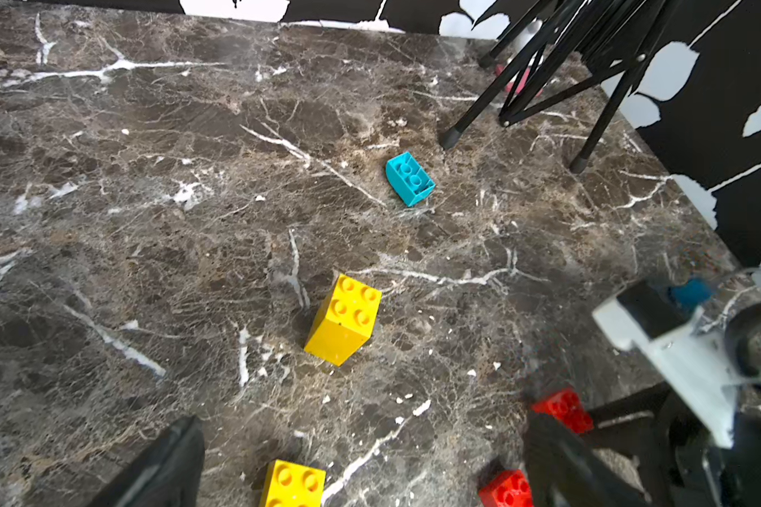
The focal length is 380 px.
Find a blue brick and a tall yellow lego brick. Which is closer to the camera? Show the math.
Blue brick: pixel (407, 176), depth ~ 40.3 cm
Tall yellow lego brick: pixel (290, 506), depth ~ 21.7 cm
Depths: 21.7 < 40.3
Closer: tall yellow lego brick
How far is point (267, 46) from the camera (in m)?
0.47
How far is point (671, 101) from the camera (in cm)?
66.4
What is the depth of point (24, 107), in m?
0.33
